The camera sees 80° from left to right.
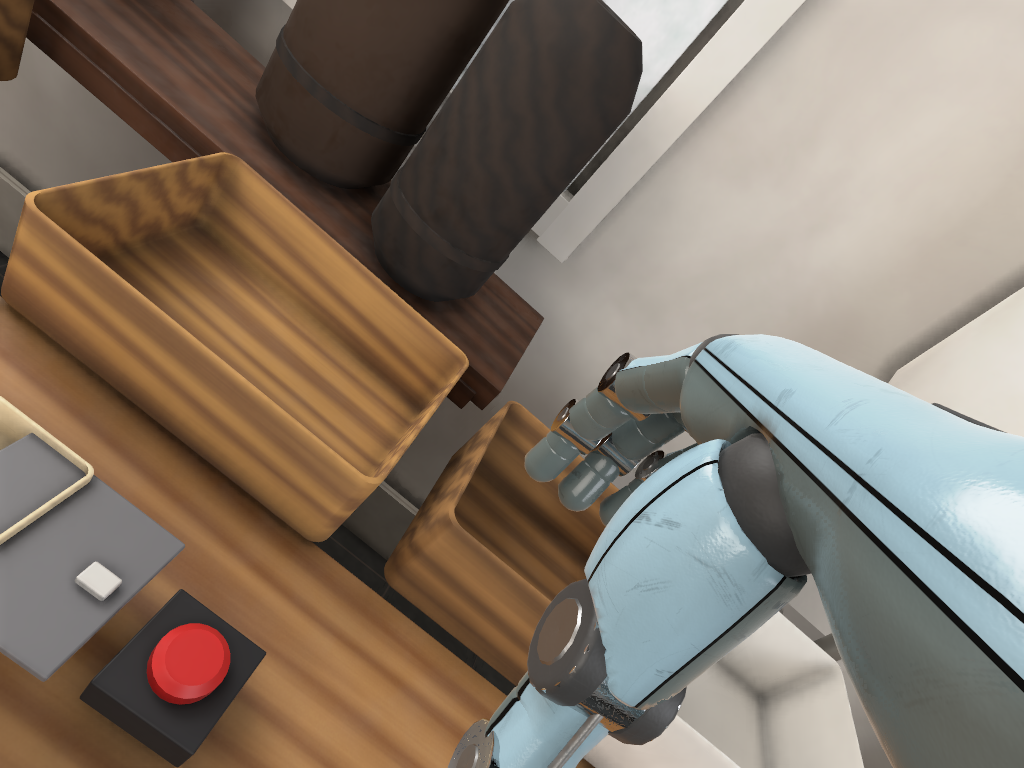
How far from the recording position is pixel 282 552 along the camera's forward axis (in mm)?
647

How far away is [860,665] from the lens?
0.067 metres

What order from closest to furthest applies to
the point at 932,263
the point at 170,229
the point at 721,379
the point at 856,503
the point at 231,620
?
the point at 856,503, the point at 721,379, the point at 231,620, the point at 170,229, the point at 932,263

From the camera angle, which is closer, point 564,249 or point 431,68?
point 431,68

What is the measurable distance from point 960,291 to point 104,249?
138.8 cm

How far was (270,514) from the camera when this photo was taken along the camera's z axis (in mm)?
665

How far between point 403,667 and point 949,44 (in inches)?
48.40

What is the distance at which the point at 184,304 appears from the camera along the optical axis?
0.757 meters

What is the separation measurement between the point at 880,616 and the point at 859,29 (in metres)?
1.248

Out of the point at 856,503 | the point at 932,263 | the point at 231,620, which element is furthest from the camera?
the point at 932,263

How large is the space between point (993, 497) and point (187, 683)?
1.732 feet

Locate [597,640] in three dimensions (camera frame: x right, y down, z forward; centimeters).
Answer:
(1.5, 4.6, 11.0)

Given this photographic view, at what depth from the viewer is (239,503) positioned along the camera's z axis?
651 mm

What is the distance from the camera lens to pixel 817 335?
4.126 ft

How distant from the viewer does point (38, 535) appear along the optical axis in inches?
17.71

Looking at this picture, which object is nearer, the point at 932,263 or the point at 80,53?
the point at 80,53

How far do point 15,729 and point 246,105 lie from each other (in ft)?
2.848

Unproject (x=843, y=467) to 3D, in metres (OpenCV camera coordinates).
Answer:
(0.044, 0.011, 0.081)

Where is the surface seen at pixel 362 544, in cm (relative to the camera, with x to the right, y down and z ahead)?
(-44.2, 47.4, 181.3)

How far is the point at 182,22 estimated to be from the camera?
1.002m

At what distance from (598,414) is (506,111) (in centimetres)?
62.7

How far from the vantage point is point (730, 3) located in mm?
1041

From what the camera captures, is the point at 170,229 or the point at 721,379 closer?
the point at 721,379
